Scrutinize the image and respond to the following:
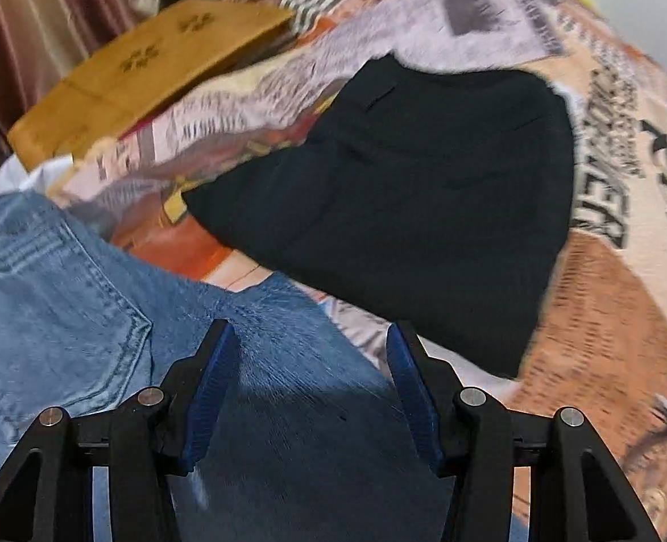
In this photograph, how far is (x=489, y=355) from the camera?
146mm

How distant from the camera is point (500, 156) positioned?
20.6 cm

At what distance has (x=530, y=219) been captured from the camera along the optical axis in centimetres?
16.8

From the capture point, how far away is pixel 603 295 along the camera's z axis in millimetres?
160

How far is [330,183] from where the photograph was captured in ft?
0.773

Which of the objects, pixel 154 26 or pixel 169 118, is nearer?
pixel 169 118

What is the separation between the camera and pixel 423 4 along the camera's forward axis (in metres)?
0.365

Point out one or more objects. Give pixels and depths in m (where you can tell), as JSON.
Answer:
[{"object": "pants", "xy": [52, 311]}, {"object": "folded black garment", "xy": [409, 203], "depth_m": 0.209}]

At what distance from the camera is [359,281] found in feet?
0.610

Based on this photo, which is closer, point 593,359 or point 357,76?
point 593,359

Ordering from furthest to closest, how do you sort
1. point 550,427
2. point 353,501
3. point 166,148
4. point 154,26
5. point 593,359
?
1. point 154,26
2. point 166,148
3. point 593,359
4. point 353,501
5. point 550,427

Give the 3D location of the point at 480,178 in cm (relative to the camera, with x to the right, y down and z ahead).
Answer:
(9.2, -5.6, 20.1)

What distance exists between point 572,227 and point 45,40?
1612 millimetres

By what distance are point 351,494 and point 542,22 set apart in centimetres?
51.4

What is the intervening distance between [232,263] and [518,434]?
0.195m

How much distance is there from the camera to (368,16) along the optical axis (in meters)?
0.402

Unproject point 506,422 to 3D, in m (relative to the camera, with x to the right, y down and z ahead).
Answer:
(0.040, 0.035, 0.069)

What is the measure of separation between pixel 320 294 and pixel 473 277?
0.262 feet
